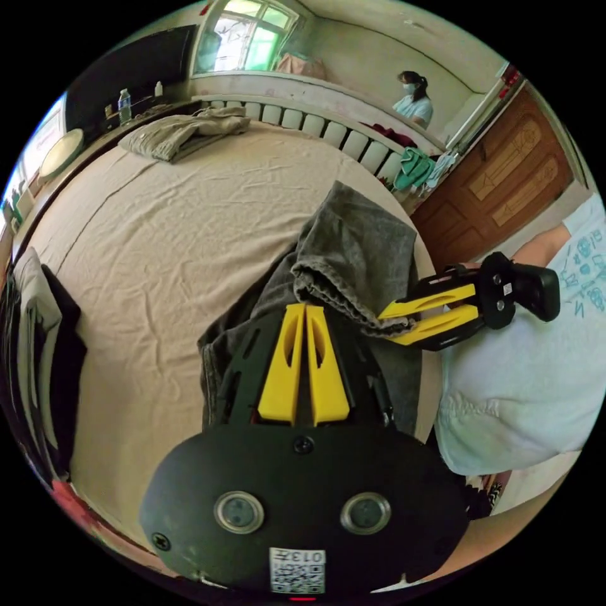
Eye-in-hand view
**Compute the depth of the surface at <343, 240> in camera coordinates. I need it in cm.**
32.6 centimetres.

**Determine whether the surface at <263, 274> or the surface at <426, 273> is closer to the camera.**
The surface at <263, 274>.

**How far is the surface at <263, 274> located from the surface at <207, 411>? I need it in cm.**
21.5 centimetres.

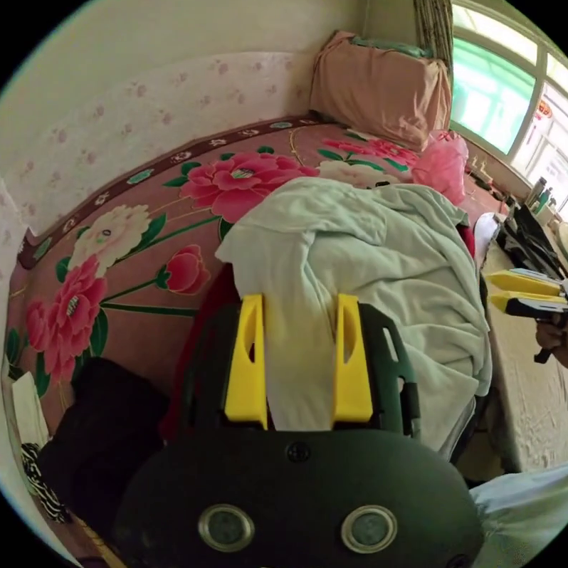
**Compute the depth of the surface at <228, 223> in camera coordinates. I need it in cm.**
57.7 centimetres.

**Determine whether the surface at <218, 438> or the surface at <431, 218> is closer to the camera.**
The surface at <218, 438>.

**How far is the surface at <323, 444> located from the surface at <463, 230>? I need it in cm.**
45.1 centimetres.

